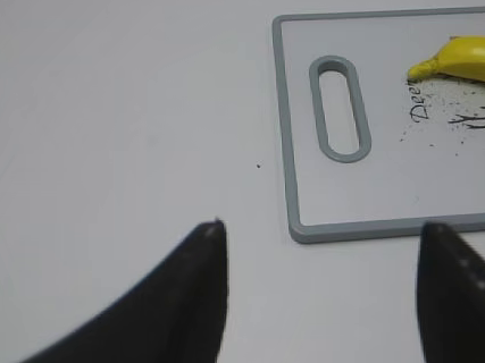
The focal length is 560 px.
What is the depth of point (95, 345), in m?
0.073
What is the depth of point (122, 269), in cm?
36.5
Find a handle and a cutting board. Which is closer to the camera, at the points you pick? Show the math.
Handle: pixel (334, 64), depth ≈ 48.6 cm
Cutting board: pixel (440, 149), depth ≈ 42.6 cm
Comparison: 42.6 < 48.6
Closer to the camera: cutting board
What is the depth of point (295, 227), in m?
0.380
